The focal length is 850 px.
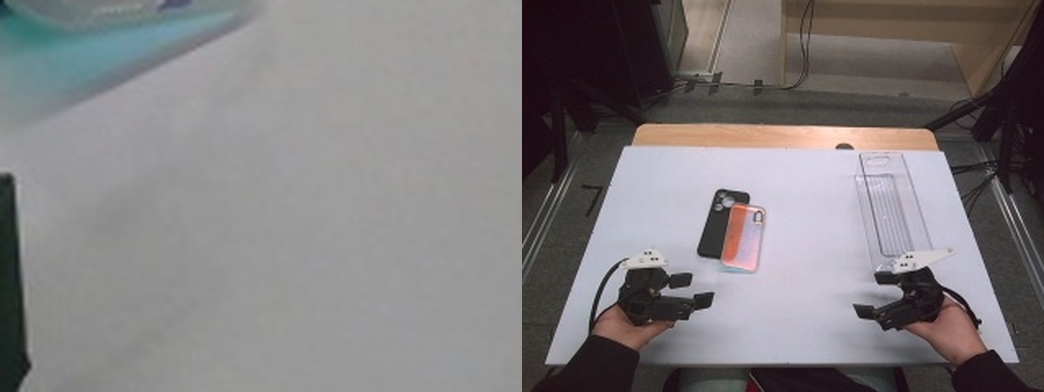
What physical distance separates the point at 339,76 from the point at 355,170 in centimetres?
2.7

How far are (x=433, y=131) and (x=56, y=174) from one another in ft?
0.321

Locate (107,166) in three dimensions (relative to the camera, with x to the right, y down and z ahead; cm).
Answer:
(-3.1, -0.6, 17.3)

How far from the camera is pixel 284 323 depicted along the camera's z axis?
0.173m

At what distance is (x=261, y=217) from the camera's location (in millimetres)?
183

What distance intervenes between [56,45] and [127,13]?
0.017m

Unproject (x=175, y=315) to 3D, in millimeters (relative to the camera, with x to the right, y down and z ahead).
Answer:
(-17, 23, 164)

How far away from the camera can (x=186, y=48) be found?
0.196m

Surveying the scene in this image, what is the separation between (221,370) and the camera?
16.3cm

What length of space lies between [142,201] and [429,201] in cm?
7.2

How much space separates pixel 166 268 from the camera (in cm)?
16.8

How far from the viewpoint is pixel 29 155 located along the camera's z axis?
16.7 centimetres

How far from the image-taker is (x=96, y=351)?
0.154 m

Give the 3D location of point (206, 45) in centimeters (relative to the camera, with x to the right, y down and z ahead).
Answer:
(-1.3, -3.5, 19.9)

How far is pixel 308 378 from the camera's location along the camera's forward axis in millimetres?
170

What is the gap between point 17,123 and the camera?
16.9cm

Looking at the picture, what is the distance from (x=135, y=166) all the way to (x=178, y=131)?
0.014 m
